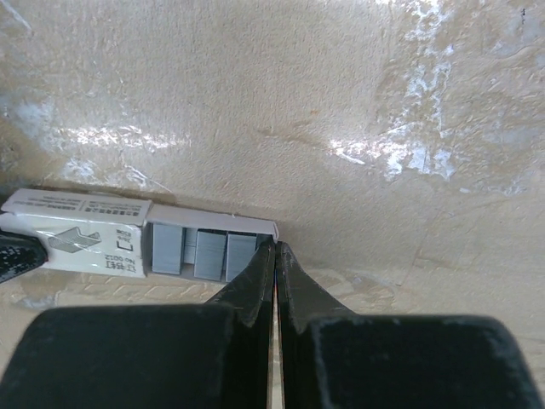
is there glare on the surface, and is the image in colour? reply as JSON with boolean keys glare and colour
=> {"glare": true, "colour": true}
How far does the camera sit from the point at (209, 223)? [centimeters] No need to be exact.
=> The depth at the point at (209, 223) is 14 cm.
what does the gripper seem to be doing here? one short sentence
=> It seems to be picking up or handling a small white carton by its end.
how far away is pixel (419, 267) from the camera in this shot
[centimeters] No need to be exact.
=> Pixel (419, 267) sits 17 cm from the camera.
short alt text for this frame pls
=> Black gripper at small open box with grey-blue pieces
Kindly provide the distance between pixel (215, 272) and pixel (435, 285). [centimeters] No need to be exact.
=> Straight-line distance, pixel (215, 272) to pixel (435, 285): 11 cm.
